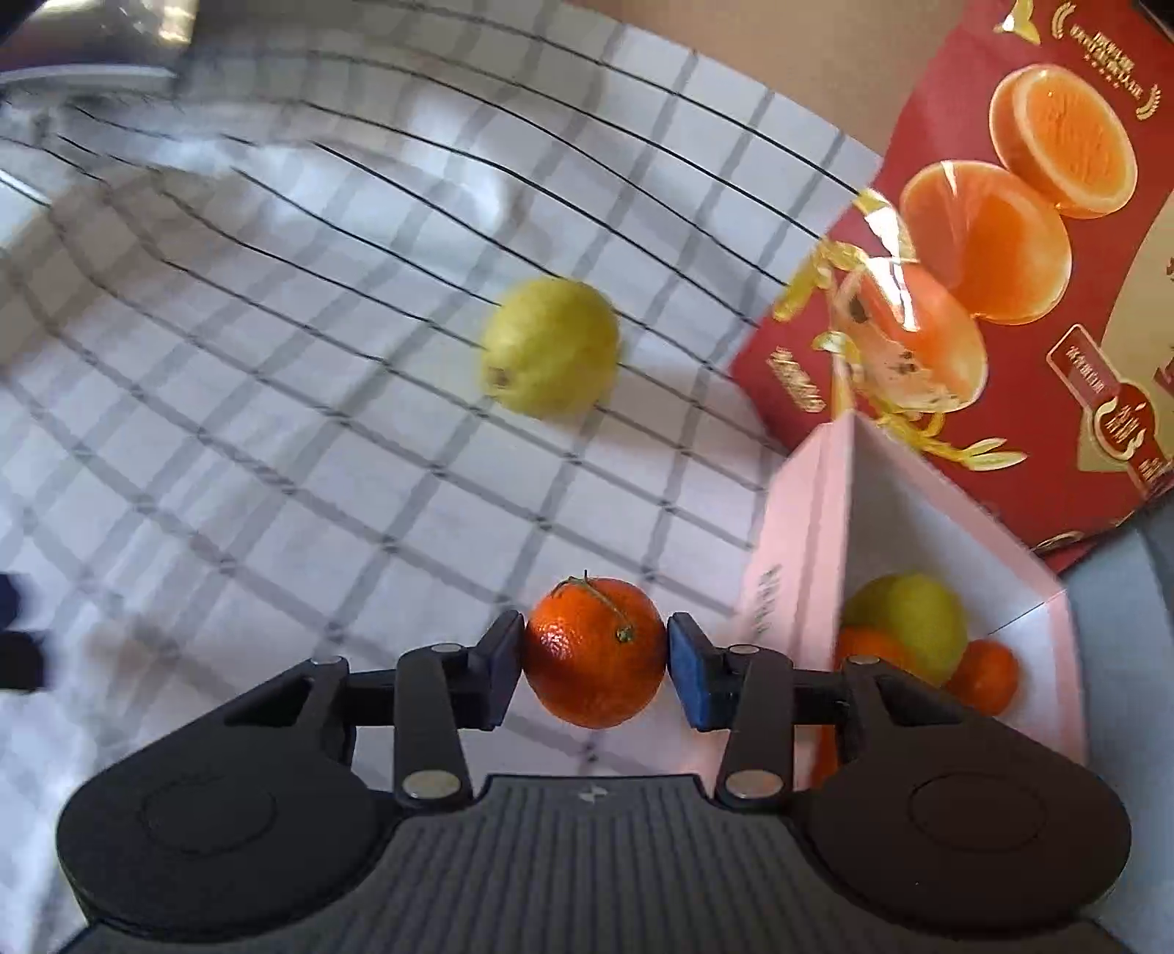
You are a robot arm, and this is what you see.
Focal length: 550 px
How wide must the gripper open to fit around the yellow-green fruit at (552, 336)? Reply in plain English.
Maybe 5.5 centimeters.
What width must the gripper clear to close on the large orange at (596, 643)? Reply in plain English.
About 3.3 centimeters.
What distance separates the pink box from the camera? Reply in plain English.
About 24.2 centimeters.
